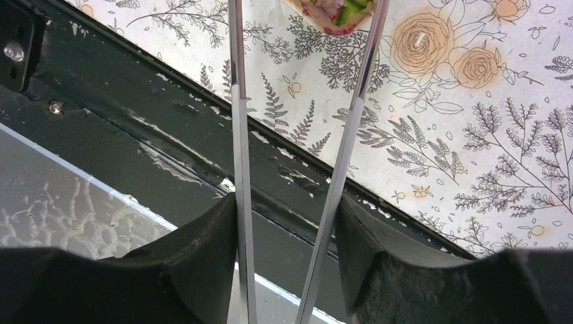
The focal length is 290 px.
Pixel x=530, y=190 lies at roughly 22 cm from the camera.
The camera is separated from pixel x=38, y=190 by 29 cm.
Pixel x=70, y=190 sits 28 cm from the camera.
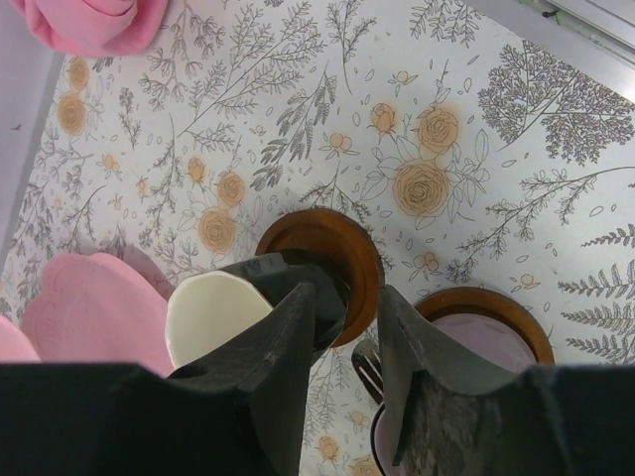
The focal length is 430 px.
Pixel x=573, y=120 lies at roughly 24 cm from the camera.
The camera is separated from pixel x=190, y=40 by 36 cm.
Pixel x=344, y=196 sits 32 cm from the camera.
